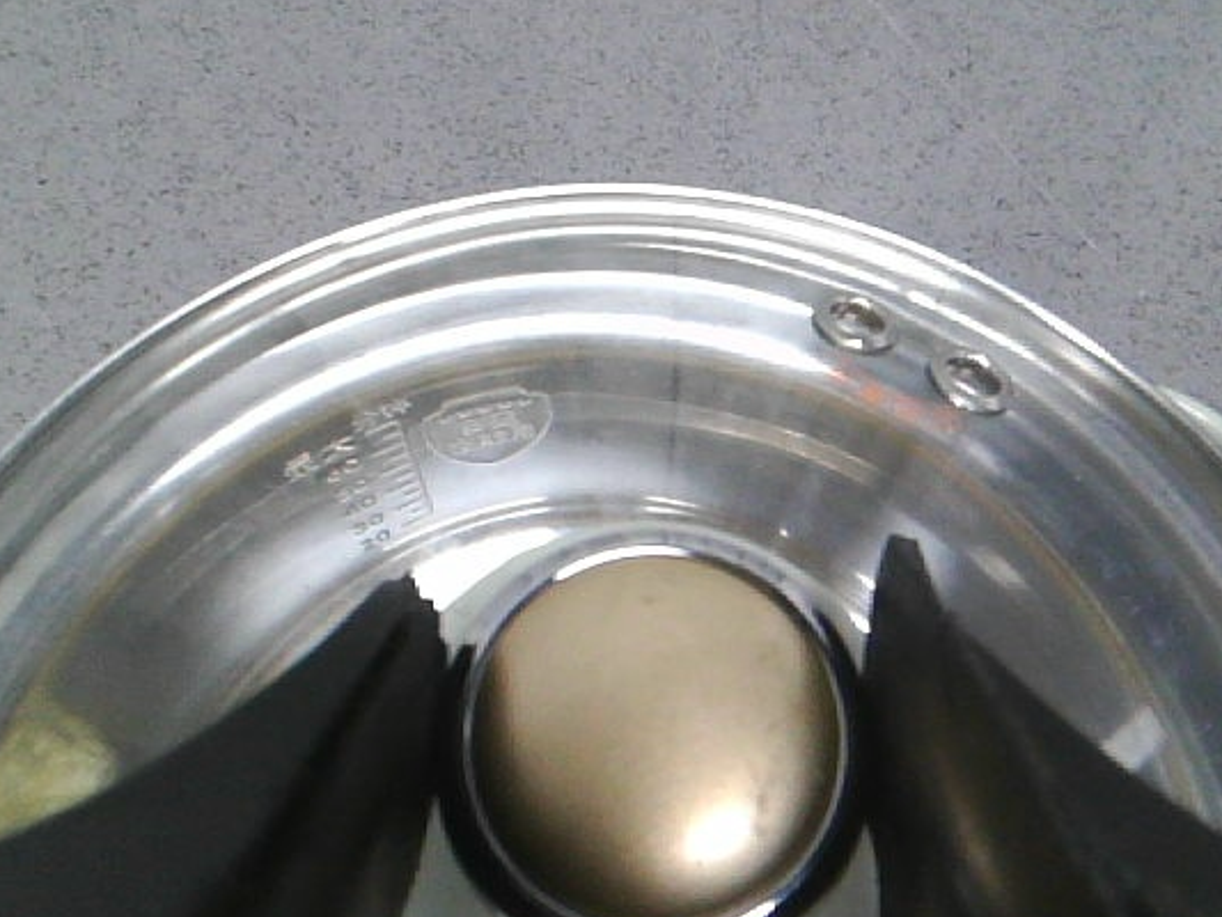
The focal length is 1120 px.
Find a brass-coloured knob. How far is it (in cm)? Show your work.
Pixel: (656, 746)
Opposite edges: (484, 818), (832, 675)
Span in the image = √((832 - 484)² + (818 - 675)²) = 376 px
True span ≈ 3.5 cm
Depth = focal length · true span / span in the image = 1120 · 3.5 / 376 = 10.4 cm
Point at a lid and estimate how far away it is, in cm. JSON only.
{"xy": [633, 340], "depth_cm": 16.2}
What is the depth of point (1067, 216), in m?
0.430
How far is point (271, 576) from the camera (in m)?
0.153
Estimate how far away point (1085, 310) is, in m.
0.406
